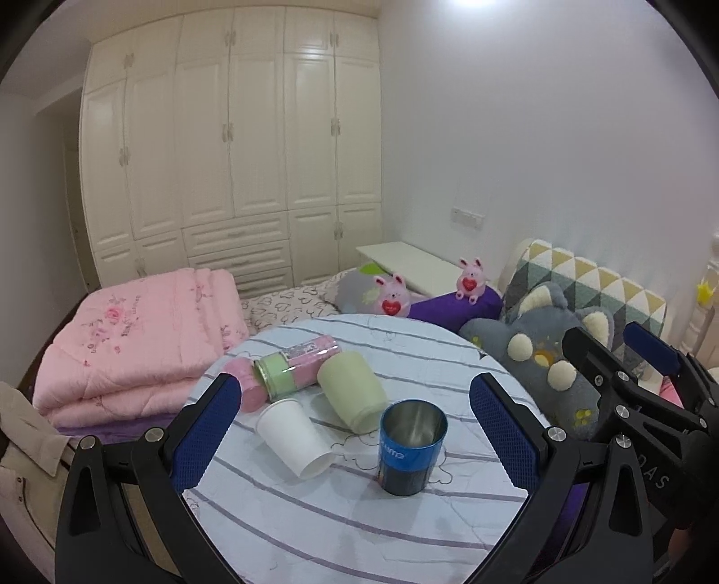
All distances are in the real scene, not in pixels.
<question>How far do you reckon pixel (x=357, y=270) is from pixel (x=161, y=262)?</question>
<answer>About 1.4 m.</answer>
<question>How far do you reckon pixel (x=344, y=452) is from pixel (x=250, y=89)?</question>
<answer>About 2.1 m.</answer>
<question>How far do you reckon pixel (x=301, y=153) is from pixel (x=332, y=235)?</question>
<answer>About 0.7 m.</answer>
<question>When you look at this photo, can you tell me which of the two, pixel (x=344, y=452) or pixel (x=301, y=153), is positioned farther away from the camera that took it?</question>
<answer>Pixel (x=301, y=153).</answer>
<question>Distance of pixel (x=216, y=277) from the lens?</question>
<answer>About 1.4 m.</answer>
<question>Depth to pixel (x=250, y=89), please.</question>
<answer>About 1.4 m.</answer>
